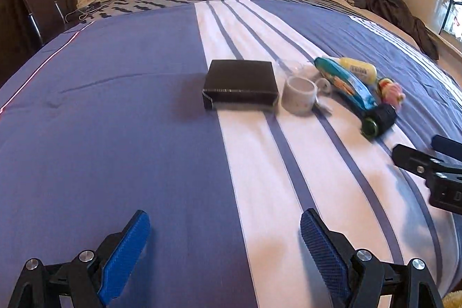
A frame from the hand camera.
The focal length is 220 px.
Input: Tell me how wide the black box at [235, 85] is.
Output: Side to side, the width of the black box at [235, 85] is about 7 cm.
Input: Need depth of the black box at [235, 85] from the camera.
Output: The black box at [235, 85] sits 19 cm from the camera.
